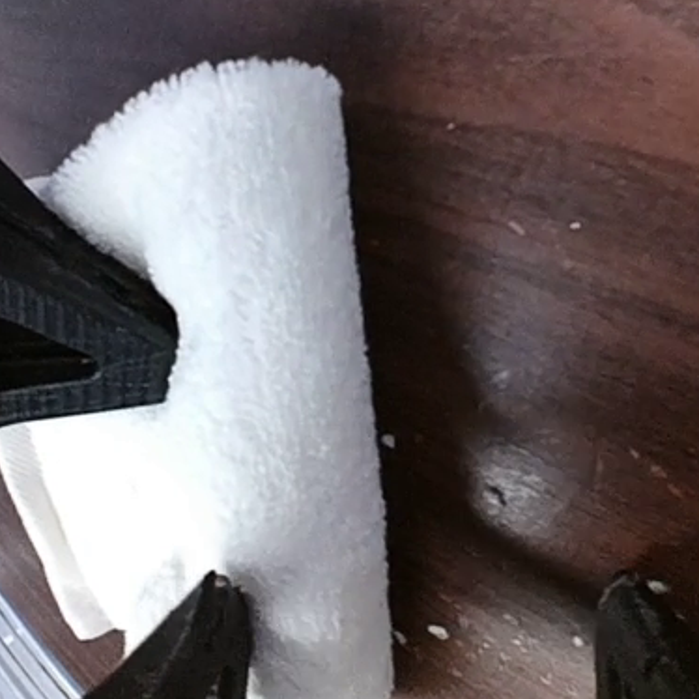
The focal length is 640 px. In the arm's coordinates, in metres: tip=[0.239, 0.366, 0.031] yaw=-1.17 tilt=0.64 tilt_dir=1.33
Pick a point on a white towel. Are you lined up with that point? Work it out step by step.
White towel: at (213, 184)
Going straight down, the gripper lands at: (468, 561)
Gap right in the picture ~ -0.024 m
Gap up in the picture ~ 0.068 m
Picture right, in the arm's axes = (cos(yaw), sin(yaw)) = (cos(-1.17), sin(-1.17)) = (0.390, -0.921)
Picture up, in the arm's axes = (-sin(yaw), cos(yaw)) = (0.921, 0.390)
Move = gap right * picture right + gap up * picture up = -0.024 * (0.390, -0.921) + 0.068 * (0.921, 0.390) = (0.053, 0.049) m
New position = tip + move = (0.239, 0.366) + (0.053, 0.049) = (0.292, 0.415) m
Length of the move = sqrt(0.053**2 + 0.049**2) = 0.072 m
Lined up (within 0.02 m)? 0.072 >= 0.02, so no
